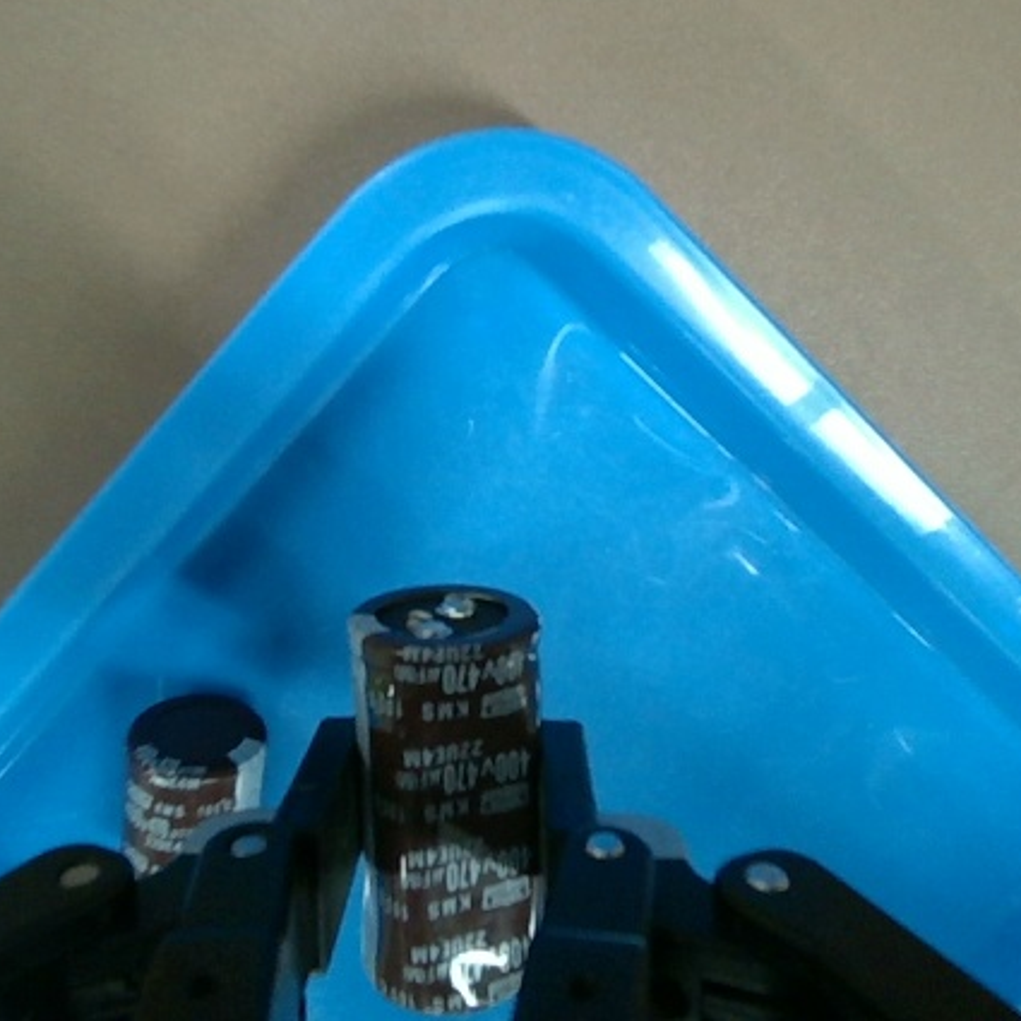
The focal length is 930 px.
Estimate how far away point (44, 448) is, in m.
0.193
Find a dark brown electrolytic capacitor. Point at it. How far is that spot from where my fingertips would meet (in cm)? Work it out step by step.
Where the fingertips would meet: pixel (449, 806), depth ≈ 16.4 cm
Dark brown electrolytic capacitor: pixel (445, 760), depth ≈ 13.3 cm
Forward = object depth − fingertip depth = 13.3 − 16.4 = -3.1 cm
Right of the fingertips ≈ 0.1 cm
Down from the fingertips ≈ -1.9 cm
Distance = √(forward² + right² + down²) = √((-3.1)² + 0.1² + (-1.9)²) = 3.6 cm
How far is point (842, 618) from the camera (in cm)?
22.5
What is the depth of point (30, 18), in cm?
16.6
